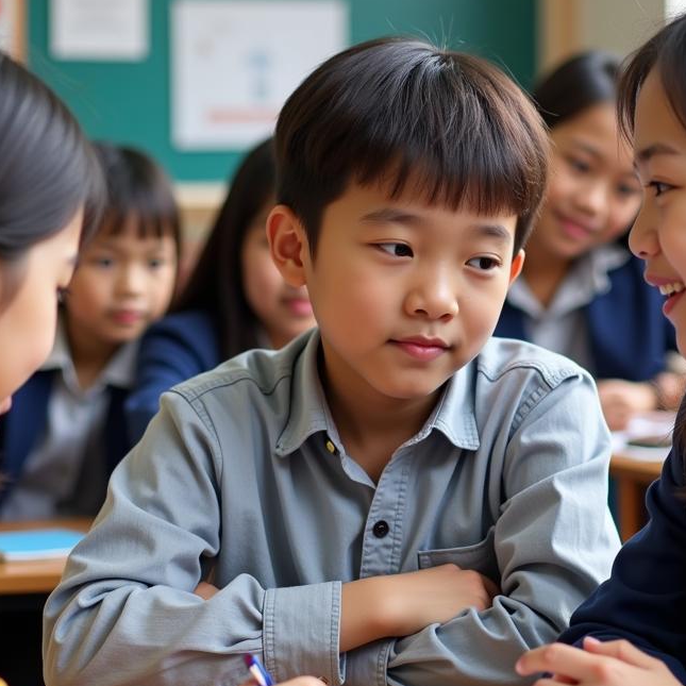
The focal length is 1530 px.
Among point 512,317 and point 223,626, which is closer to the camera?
point 223,626

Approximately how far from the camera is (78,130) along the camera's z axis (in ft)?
3.63

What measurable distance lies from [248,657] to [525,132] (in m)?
0.57

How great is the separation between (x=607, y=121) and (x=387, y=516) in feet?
6.89

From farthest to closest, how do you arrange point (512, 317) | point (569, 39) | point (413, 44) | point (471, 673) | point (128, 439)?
point (569, 39)
point (512, 317)
point (128, 439)
point (413, 44)
point (471, 673)

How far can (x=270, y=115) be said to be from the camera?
4.84 m

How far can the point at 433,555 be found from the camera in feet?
4.58

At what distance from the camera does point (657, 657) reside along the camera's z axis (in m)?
1.16

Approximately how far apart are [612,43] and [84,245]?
145 inches

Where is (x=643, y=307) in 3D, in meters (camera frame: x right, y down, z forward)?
(0.67, -0.08, 3.37)

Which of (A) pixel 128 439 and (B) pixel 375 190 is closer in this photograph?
(B) pixel 375 190

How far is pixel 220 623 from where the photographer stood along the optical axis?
126cm

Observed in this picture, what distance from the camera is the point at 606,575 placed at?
1.36 meters

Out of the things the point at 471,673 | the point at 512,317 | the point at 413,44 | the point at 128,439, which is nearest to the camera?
the point at 471,673

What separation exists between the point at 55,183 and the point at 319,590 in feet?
1.42

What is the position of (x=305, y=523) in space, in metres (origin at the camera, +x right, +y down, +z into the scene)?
(-0.03, 0.17, 1.42)

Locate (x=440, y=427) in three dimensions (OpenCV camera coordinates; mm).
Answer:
(91, 78, 1415)

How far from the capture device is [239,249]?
2863 mm

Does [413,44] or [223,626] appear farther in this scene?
[413,44]

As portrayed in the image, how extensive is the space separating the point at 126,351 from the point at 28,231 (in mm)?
2020

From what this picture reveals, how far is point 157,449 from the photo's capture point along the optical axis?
140 cm

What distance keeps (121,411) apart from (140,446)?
1.56m

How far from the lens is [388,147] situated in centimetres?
140
